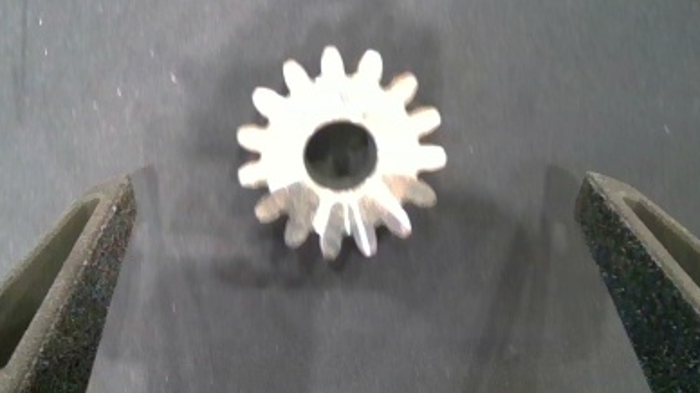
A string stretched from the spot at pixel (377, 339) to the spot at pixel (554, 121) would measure 7.0 centimeters.
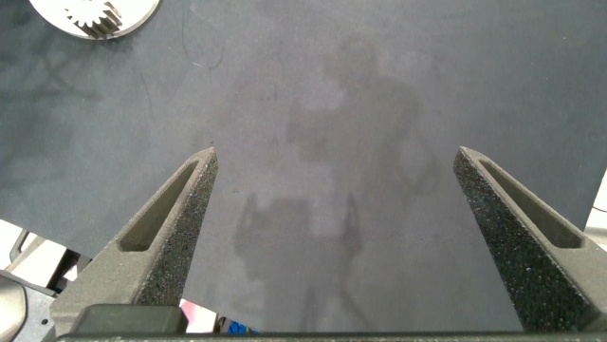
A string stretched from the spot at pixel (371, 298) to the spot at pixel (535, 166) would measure 24.1 centimeters.
